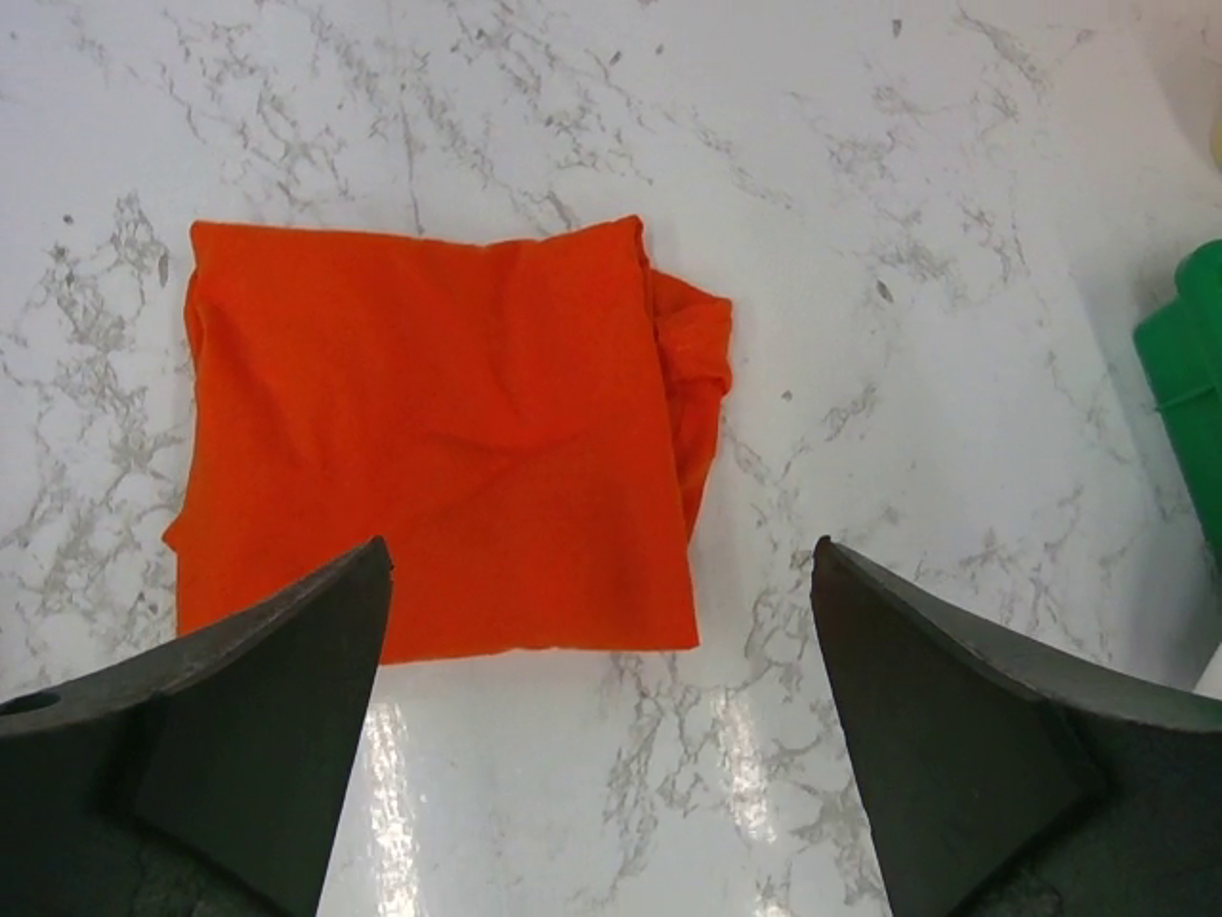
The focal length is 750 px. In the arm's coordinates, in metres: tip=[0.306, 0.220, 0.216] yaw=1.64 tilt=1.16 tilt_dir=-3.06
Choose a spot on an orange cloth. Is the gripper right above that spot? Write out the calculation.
Orange cloth: pixel (499, 409)
Where the gripper would land: (609, 631)
Gap right in the picture ≈ -0.049 m
Gap up in the picture ≈ 0.100 m
Picture right, in the arm's axes = (cos(yaw), sin(yaw)) = (cos(1.64), sin(1.64)) = (-0.069, 0.998)
Picture up, in the arm's axes = (-sin(yaw), cos(yaw)) = (-0.998, -0.069)
Move = gap right × picture right + gap up × picture up = -0.049 × (-0.069, 0.998) + 0.100 × (-0.998, -0.069) = (-0.096, -0.056) m
Target = tip + move = (0.306, 0.220) + (-0.096, -0.056) = (0.210, 0.164) m
Distance to move = √((-0.096)² + (-0.056)²) = 0.111 m
Lined up (within 0.02 m)? 0.111 ≥ 0.02, so no
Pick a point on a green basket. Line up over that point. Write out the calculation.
Green basket: pixel (1177, 342)
Where the gripper would land: (609, 631)
Gap right in the picture ≈ 0.274 m
Gap up in the picture ≈ 0.132 m
Picture right, in the arm's axes = (cos(yaw), sin(yaw)) = (cos(1.64), sin(1.64)) = (-0.069, 0.998)
Picture up, in the arm's axes = (-sin(yaw), cos(yaw)) = (-0.998, -0.069)
Move = gap right × picture right + gap up × picture up = 0.274 × (-0.069, 0.998) + 0.132 × (-0.998, -0.069) = (-0.151, 0.264) m
Target = tip + move = (0.306, 0.220) + (-0.151, 0.264) = (0.155, 0.484) m
Distance to move = √((-0.151)² + 0.264²) = 0.304 m
Already lined up (within 0.02 m)? 0.304 ≥ 0.02, so no
